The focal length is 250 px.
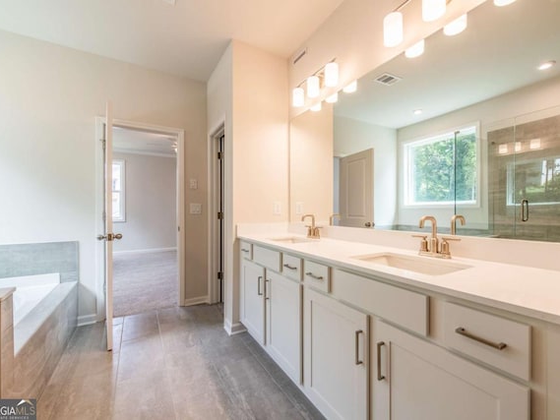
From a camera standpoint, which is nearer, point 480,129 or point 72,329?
point 480,129

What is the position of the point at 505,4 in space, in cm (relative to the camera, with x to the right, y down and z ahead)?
(98, -89, 106)

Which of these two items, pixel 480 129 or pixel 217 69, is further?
pixel 217 69

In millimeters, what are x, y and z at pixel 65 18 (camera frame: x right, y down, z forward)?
(-1719, -1543, 2100)

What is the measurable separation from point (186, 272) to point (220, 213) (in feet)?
2.57

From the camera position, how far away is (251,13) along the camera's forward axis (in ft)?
6.48

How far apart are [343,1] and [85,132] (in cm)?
259

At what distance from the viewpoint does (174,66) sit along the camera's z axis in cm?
276

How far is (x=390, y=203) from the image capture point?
5.23 feet

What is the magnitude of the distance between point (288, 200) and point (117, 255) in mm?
5076

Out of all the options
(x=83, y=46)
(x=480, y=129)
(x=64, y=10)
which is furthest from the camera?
(x=83, y=46)

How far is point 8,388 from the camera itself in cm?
117

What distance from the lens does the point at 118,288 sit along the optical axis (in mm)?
3505

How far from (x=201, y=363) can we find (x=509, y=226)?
2008mm

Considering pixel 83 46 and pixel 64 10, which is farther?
pixel 83 46

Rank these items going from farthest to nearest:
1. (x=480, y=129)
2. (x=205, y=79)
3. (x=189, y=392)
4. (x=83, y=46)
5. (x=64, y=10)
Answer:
(x=205, y=79) → (x=83, y=46) → (x=64, y=10) → (x=189, y=392) → (x=480, y=129)

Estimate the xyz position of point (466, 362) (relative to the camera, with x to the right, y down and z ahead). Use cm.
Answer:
(54, 44, 71)

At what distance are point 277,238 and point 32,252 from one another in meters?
2.24

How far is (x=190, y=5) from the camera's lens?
75.7 inches

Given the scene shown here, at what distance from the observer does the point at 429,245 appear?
129 centimetres

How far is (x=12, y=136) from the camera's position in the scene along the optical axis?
2324mm

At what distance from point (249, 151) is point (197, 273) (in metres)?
1.63

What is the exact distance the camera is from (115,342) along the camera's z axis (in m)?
2.13
